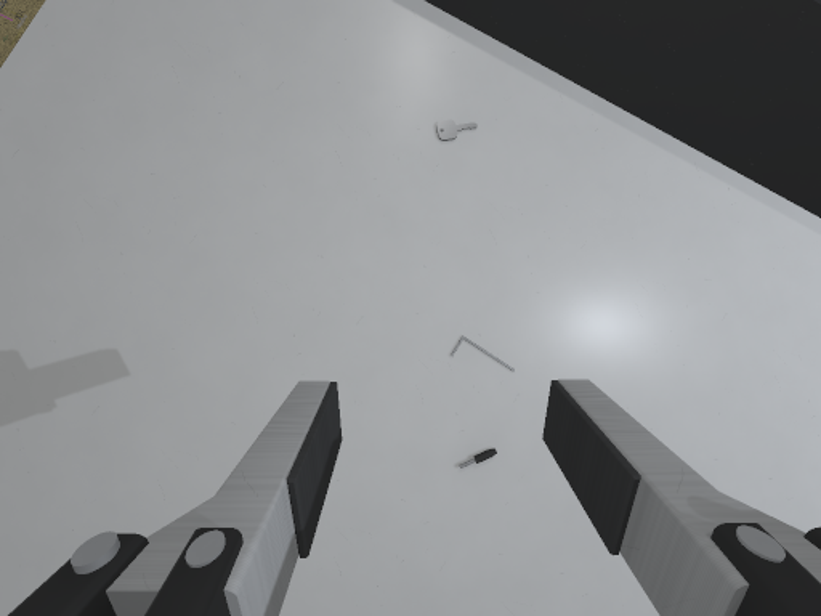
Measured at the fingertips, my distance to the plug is 271 millimetres.
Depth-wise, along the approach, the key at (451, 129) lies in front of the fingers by 312 millimetres.
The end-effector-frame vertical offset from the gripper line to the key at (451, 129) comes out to 145 millimetres up.
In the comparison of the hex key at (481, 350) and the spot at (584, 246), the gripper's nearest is the hex key at (481, 350).
